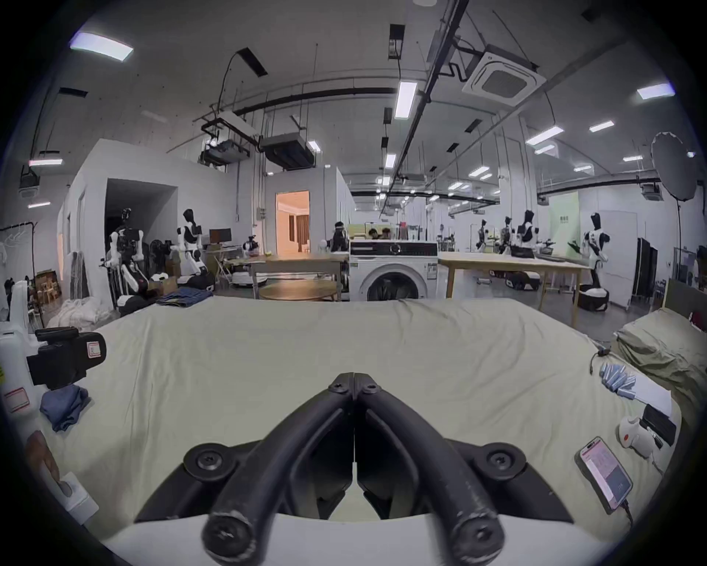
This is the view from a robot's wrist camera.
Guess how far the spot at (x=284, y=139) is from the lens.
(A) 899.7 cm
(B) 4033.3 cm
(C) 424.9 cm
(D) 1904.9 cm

C

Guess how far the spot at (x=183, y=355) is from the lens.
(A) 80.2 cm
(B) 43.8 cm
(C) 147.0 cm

B

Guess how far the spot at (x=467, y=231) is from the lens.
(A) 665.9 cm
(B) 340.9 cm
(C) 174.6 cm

A

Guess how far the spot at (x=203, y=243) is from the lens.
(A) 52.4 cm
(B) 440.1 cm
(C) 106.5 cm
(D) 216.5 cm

B

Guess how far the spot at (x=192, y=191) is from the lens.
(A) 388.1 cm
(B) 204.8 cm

A

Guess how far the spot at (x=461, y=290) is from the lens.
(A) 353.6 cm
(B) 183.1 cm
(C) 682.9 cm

A

